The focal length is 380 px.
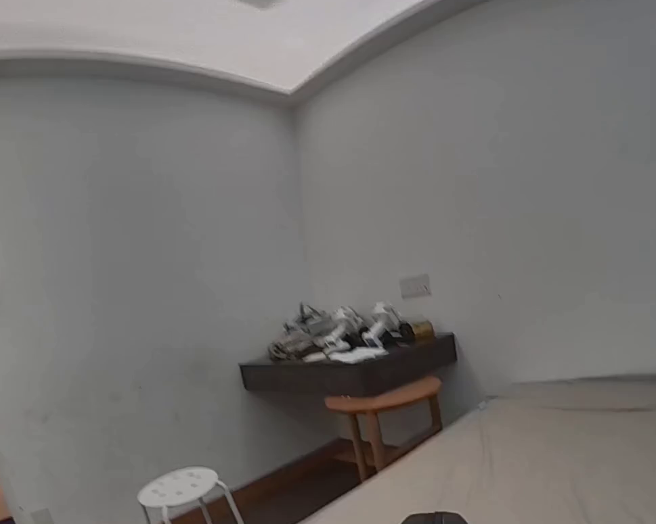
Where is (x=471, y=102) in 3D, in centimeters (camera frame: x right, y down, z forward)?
(60.7, -76.8, 162.7)

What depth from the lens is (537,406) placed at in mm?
1090

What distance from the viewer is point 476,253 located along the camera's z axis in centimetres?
161.0

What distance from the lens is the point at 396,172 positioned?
194.2 cm

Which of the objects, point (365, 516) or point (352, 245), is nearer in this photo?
point (365, 516)

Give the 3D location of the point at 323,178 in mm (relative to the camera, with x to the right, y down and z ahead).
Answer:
(-43, -507, 2355)

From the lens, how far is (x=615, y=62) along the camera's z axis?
113.7 cm

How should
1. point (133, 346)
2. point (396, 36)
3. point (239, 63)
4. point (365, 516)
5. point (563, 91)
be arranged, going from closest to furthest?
point (365, 516) → point (563, 91) → point (133, 346) → point (396, 36) → point (239, 63)

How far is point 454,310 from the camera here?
169.3 centimetres

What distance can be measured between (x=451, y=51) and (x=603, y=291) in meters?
1.352

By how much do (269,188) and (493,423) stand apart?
184.8cm

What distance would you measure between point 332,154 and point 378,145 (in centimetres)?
34.8

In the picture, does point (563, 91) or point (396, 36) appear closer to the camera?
point (563, 91)

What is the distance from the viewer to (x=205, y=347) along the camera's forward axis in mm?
1903

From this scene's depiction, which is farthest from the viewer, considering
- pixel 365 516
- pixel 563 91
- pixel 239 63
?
pixel 239 63

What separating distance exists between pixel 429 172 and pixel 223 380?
4.781 ft

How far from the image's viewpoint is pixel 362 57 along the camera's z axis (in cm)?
207.4

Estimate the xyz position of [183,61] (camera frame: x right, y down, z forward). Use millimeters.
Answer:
(-880, -1167, 2018)

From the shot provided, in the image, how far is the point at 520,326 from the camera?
144.5 cm

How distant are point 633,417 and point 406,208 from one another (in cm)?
139.6

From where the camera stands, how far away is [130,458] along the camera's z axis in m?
1.514

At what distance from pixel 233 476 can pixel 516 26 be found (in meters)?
2.606

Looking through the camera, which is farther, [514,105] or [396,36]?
[396,36]
